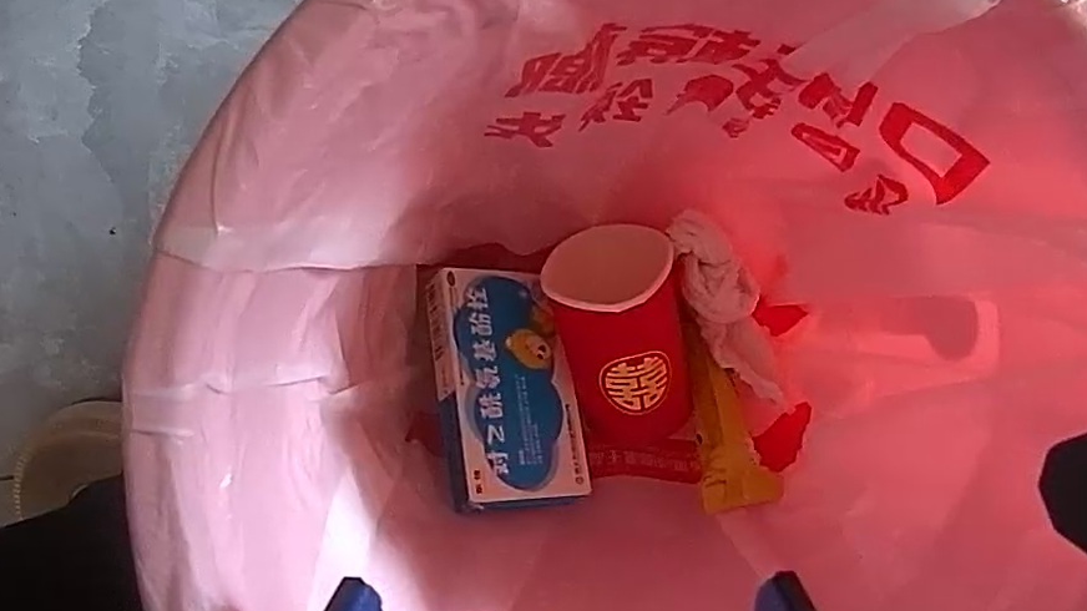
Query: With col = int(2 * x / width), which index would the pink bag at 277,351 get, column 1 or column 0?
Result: column 0
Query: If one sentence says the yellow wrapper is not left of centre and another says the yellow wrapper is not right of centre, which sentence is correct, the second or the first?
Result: the first
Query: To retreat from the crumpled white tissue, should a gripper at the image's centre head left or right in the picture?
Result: left
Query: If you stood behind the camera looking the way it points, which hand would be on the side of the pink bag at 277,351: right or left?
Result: left
